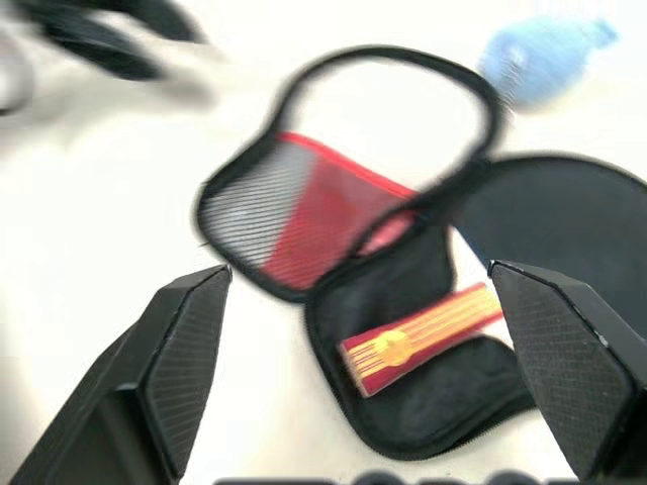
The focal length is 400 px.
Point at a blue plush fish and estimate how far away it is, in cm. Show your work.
Position in the image: (538, 56)
Edge pixels: (524, 21), (571, 83)
Apparent size = √((571 - 524)² + (83 - 21)²) = 78 px
Physical size ≈ 6.2 cm
Distance from the camera = focal length × physical size / apparent size = 400 × 6.2 / 78 = 31.8 cm
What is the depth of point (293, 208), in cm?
28.6
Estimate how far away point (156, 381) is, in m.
0.062
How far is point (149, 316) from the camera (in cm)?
7.1
